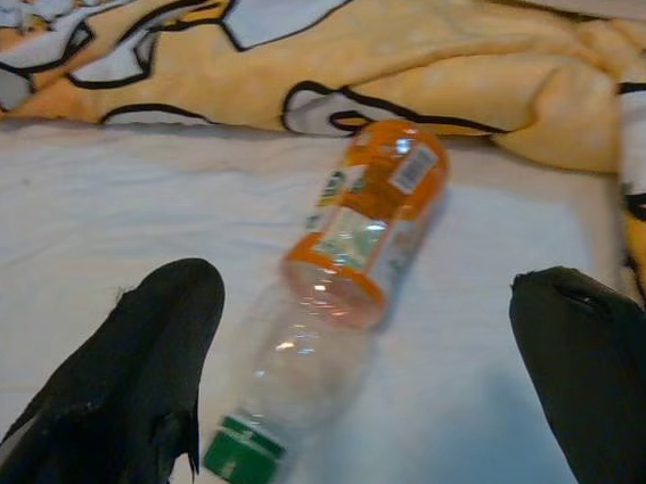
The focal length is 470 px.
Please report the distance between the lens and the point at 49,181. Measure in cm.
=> Approx. 34.6 centimeters
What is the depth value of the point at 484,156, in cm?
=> Approx. 27.7 centimeters
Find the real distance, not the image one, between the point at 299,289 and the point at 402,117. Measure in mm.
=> Approx. 127 millimeters
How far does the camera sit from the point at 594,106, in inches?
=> Approx. 9.1 inches
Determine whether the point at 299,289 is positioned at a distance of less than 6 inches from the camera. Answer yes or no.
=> No
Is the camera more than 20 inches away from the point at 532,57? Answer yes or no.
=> No
